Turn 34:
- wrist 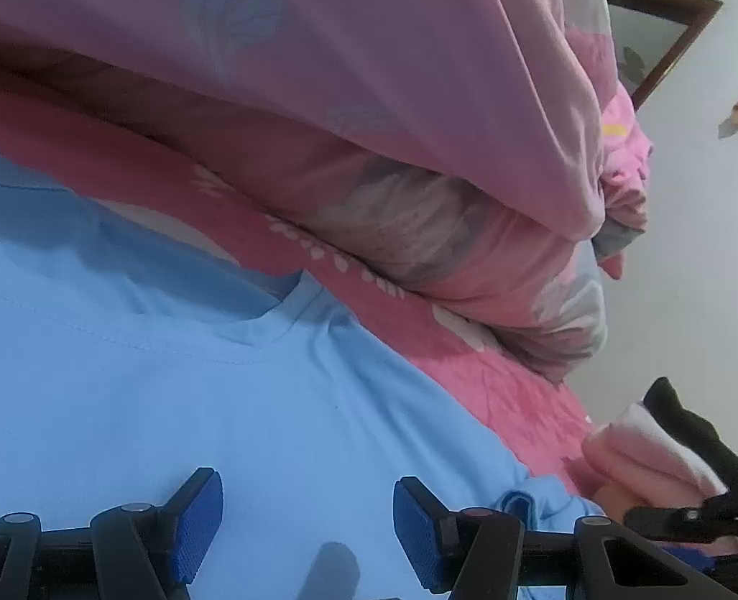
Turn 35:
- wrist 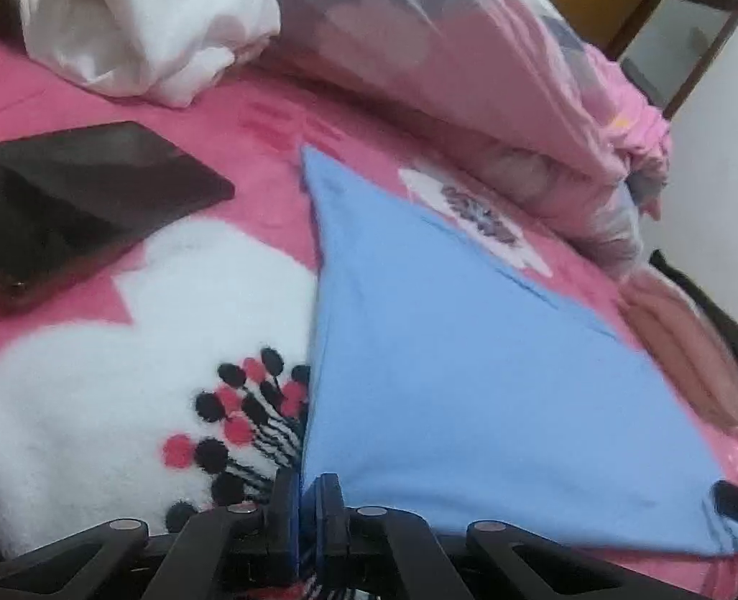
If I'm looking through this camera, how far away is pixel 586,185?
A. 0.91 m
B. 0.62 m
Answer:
A
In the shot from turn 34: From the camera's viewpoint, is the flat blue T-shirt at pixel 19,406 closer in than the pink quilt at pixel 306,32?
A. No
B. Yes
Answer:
B
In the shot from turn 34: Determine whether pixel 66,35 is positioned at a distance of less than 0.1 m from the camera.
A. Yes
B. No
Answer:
B
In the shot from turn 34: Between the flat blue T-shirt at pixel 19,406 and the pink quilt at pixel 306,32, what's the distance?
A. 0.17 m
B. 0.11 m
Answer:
A
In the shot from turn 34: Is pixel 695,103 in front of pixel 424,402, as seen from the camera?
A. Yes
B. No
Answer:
B
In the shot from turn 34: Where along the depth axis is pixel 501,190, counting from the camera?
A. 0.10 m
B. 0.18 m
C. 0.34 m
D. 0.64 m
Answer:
C
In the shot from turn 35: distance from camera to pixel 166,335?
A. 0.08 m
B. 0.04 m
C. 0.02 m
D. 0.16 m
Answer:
D
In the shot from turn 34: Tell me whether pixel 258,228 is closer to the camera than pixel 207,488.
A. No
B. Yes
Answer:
A
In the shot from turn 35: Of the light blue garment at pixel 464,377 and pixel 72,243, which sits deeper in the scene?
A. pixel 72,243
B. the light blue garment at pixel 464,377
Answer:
B
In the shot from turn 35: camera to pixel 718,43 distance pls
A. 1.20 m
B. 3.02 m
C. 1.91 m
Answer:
C
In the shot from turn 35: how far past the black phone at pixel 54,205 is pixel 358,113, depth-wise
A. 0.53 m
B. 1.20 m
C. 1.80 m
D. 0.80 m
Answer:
A
